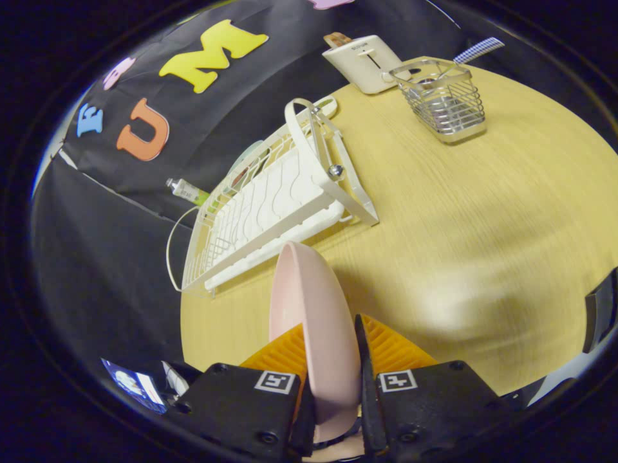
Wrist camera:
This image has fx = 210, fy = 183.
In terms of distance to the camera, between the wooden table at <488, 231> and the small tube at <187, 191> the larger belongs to the small tube.
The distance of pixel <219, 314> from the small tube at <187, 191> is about 0.43 m.
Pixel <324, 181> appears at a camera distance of 0.15 m.
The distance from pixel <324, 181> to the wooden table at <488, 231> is 0.15 m.
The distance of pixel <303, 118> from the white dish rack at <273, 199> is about 0.18 m.
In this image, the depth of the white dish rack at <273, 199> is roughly 0.37 m.
